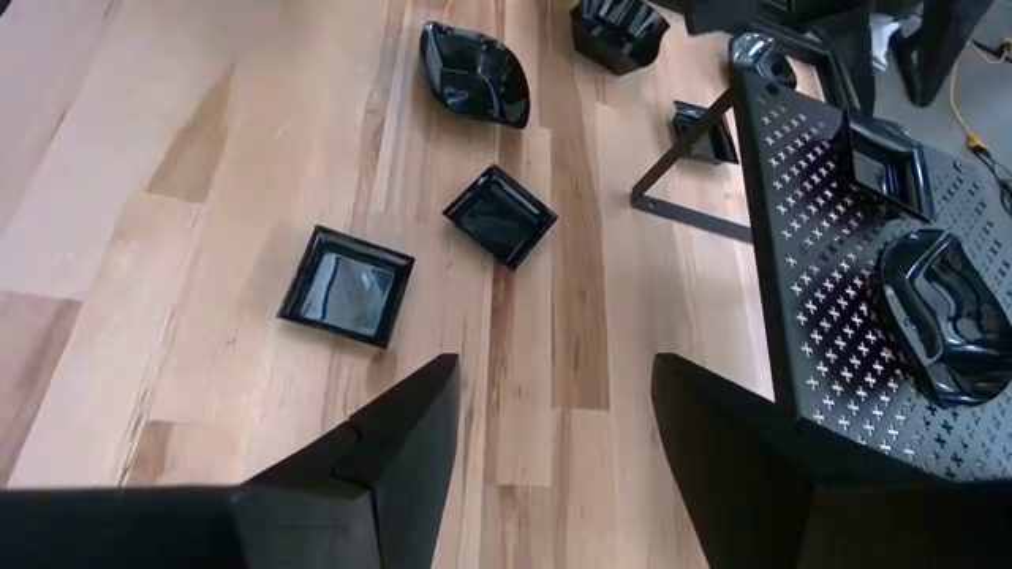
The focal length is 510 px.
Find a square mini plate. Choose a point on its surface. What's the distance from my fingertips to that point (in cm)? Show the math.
Where the fingertips would meet: at (565, 372), depth ≈ 10.9 cm
Square mini plate: at (350, 283), depth ≈ 30.4 cm
Forward = object depth - fingertip depth = 30.4 - 10.9 = 19.5 cm
Right of the fingertips ≈ -10.9 cm
Down from the fingertips ≈ -1.9 cm
Total distance = sqrt(forward^2 + right^2 + down^2) = sqrt(19.5^2 + (-10.9)^2 + (-1.9)^2) = 22.4 cm
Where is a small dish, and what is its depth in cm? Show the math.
Pixel: (476, 78)
Edge pixels: (420, 62), (526, 88)
Size in the image = sqrt((526 - 420)^2 + (88 - 62)^2) = 109 px
Actual size ≈ 8.3 cm
Distance from the camera = focal length * actual size / size in the image = 510 * 8.3 / 109 = 38.8 cm
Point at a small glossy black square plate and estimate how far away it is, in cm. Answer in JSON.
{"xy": [715, 150], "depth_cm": 47.7}
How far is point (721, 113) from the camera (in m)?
0.332
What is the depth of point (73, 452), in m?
0.237
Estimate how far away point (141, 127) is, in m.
0.307
